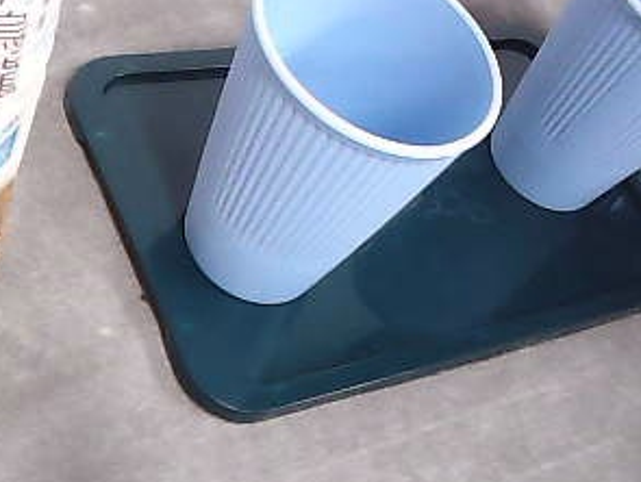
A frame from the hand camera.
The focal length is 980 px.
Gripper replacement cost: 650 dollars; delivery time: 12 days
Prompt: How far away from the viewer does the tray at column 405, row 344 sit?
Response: Somewhere near 38.4 cm.

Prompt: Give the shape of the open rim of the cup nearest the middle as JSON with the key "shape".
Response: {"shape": "round"}

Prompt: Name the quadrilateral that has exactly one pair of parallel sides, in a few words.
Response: A trapezoid (or trapezium)

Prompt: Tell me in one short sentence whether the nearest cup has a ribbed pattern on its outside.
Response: Yes, the nearest cup has vertical ribs on its outside.

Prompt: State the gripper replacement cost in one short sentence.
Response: The gripper replacement costs 650 dollars.

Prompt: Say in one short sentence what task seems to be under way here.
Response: The robot seems to be placing cups on a tray or picking them up from it.

